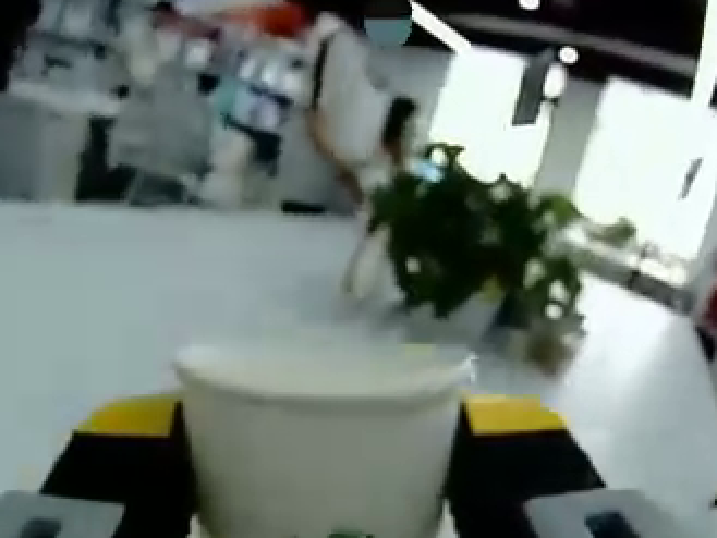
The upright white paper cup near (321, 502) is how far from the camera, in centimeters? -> 8.0 centimeters
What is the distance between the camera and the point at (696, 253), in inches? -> 160.2 inches
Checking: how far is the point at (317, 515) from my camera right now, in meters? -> 0.081 meters
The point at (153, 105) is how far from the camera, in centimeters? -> 209.6 centimeters
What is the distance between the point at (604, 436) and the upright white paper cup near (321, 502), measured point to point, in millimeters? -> 653 millimeters
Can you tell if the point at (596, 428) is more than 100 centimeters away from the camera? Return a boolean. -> False
